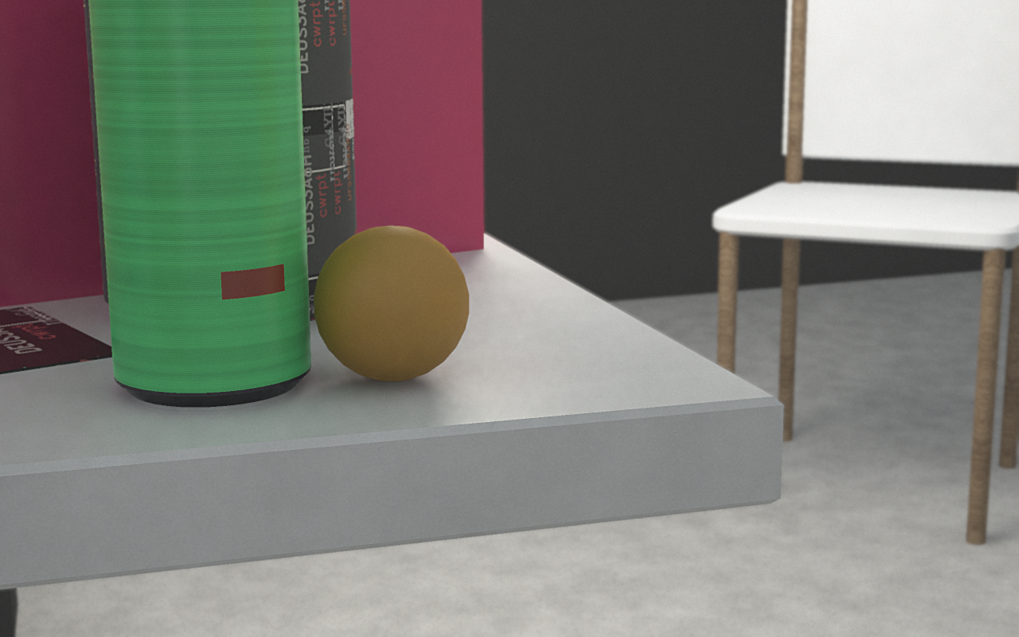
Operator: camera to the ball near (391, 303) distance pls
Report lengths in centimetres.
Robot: 38.1 centimeters from the camera.
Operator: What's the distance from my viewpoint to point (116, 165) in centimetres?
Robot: Around 36.9 centimeters.
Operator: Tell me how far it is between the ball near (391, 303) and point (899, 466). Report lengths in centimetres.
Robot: Looks like 220.1 centimeters.
